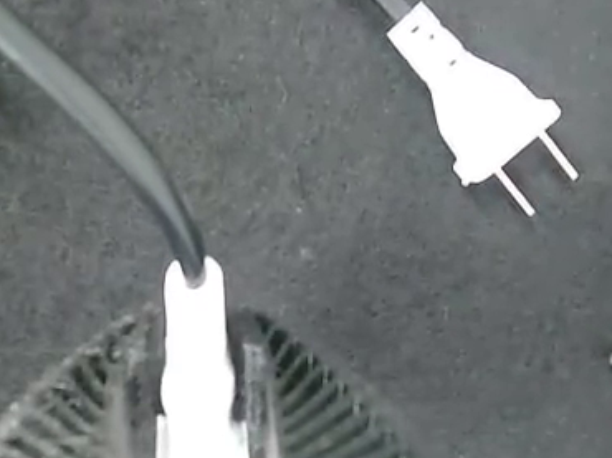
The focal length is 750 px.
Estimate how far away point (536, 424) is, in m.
0.173
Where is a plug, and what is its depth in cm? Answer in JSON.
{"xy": [196, 402], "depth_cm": 11.5}
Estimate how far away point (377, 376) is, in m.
0.172
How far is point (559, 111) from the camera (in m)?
0.170
